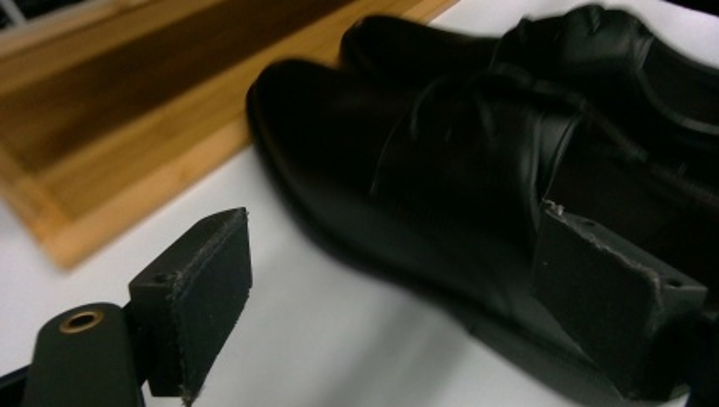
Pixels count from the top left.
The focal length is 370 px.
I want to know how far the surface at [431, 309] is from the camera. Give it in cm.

Approximately 20.7 cm.

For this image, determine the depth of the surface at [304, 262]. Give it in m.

It's 0.218 m away.

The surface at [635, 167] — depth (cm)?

The depth is 17.4 cm.

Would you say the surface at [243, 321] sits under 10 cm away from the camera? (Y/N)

N.

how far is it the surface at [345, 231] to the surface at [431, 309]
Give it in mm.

Estimated: 66 mm.

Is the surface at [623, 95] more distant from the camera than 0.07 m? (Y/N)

Y.

